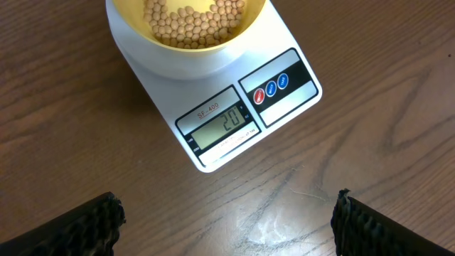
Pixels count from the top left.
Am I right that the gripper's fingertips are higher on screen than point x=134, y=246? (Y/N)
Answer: Y.
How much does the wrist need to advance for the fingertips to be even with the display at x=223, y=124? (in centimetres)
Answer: Around 13.3 centimetres forward.
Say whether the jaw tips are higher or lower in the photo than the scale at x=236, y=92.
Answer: The jaw tips are lower in the photo.
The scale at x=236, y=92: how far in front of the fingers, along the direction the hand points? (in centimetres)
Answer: 14.7 centimetres along the approach axis.
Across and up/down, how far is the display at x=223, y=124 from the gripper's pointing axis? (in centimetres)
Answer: The gripper should go 0.5 centimetres left and 2.4 centimetres down.
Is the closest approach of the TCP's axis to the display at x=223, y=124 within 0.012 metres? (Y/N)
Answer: N
